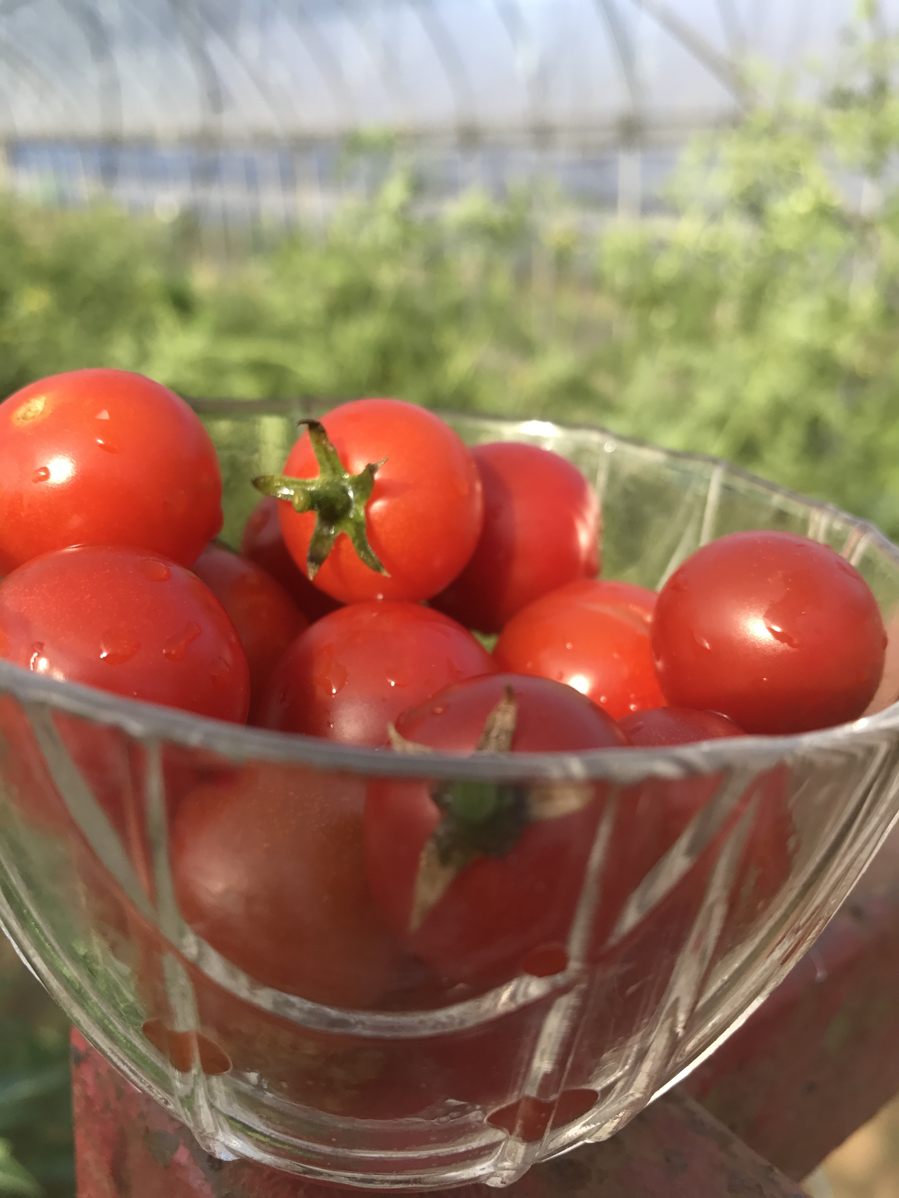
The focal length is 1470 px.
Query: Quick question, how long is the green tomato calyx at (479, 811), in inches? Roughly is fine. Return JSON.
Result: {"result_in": 1}
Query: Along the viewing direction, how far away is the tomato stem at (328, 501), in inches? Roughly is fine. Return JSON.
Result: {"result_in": 8}
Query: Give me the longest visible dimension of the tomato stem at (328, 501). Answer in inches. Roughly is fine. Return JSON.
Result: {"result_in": 1}
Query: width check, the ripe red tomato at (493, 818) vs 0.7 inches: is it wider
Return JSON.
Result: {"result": true}
